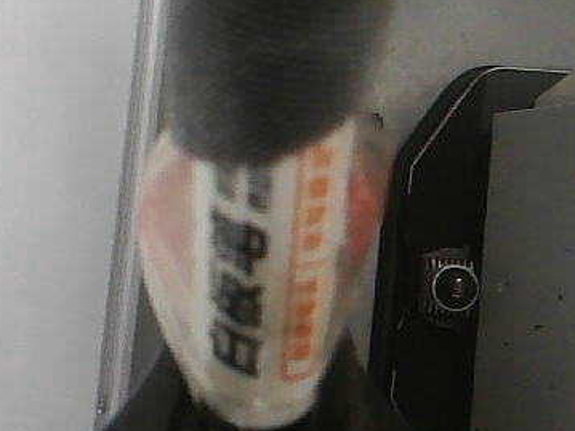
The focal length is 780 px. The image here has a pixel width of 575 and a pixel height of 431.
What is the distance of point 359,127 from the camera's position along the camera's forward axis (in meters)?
0.075

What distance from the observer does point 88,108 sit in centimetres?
32.8

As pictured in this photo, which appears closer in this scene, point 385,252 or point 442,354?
point 442,354

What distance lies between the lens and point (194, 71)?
0.221ft

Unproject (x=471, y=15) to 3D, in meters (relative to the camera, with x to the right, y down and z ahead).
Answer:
(0.238, -0.259, 1.032)

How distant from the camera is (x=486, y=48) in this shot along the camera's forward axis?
3.375 ft

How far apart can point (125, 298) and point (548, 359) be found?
46.2cm

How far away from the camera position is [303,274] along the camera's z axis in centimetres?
7.9

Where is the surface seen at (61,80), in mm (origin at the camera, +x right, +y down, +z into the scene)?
(-91, -54, 316)

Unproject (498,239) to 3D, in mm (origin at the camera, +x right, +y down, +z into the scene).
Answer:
(213, 24, 803)

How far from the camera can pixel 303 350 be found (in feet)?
0.284

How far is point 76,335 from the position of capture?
327mm

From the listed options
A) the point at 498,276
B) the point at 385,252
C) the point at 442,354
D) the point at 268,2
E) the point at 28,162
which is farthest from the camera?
the point at 385,252

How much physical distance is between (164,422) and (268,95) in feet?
0.152

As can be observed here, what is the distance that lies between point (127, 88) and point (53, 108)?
0.042m

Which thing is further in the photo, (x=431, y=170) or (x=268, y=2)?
(x=431, y=170)

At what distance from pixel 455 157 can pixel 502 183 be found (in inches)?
3.93

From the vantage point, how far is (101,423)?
1.108 feet

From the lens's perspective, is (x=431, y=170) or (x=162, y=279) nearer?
(x=162, y=279)

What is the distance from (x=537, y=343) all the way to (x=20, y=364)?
1.713 feet

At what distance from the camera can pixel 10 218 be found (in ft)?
0.976

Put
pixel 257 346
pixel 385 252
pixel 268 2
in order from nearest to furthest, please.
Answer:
pixel 268 2 < pixel 257 346 < pixel 385 252

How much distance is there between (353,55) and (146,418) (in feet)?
0.170
